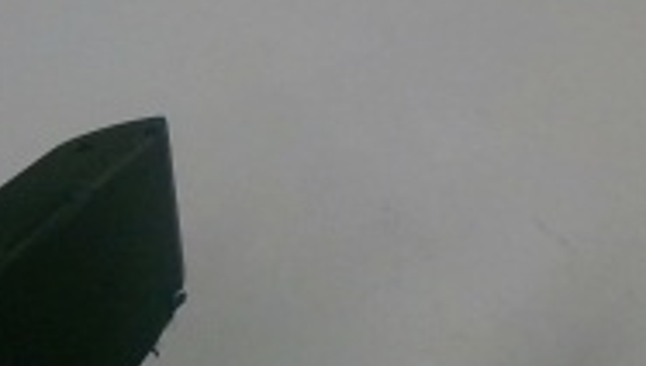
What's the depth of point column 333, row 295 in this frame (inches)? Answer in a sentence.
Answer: It's 7.1in away.
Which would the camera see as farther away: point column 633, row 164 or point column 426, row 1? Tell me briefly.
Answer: Farther: point column 426, row 1
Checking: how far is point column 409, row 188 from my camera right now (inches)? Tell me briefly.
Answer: 8.1in, roughly.
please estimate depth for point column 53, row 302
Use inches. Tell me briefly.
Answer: Depth: 2.8in.
